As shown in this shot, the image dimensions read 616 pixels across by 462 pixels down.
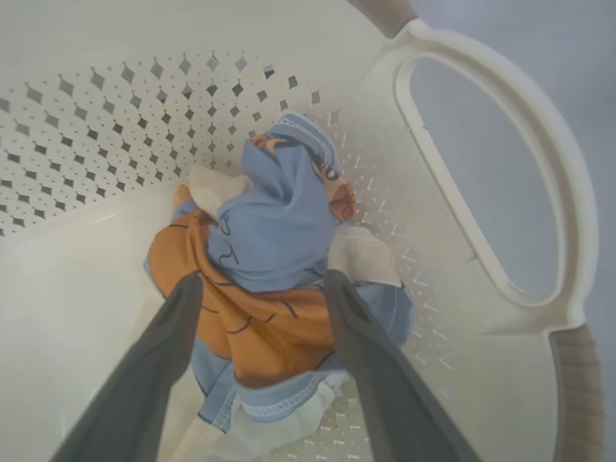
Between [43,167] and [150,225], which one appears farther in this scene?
[150,225]

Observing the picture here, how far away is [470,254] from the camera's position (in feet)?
0.440

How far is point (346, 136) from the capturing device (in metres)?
0.158

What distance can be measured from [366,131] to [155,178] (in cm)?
12.1

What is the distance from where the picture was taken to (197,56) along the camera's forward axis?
0.128m

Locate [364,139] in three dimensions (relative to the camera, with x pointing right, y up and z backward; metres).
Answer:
(0.026, 0.042, -0.153)

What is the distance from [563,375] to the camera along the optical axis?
112mm

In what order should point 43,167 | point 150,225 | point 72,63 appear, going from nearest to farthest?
point 72,63 < point 43,167 < point 150,225

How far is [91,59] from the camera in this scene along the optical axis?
0.109m

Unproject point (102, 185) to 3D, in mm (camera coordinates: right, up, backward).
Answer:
(-113, 26, -164)

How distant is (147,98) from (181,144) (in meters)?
0.035

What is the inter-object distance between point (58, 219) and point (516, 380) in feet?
0.772

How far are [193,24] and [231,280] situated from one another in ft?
0.331

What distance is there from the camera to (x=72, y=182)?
151 millimetres

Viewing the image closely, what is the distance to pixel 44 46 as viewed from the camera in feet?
0.317

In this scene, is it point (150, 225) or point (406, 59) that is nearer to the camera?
point (406, 59)

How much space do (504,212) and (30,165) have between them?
1.109ft

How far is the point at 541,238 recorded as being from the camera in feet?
0.970

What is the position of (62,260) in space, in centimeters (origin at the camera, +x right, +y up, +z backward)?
(-15.3, -1.8, -17.8)

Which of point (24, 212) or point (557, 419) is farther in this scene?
point (24, 212)

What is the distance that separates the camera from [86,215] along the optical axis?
174 mm

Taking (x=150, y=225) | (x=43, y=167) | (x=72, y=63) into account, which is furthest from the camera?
(x=150, y=225)

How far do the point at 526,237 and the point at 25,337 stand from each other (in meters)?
0.384
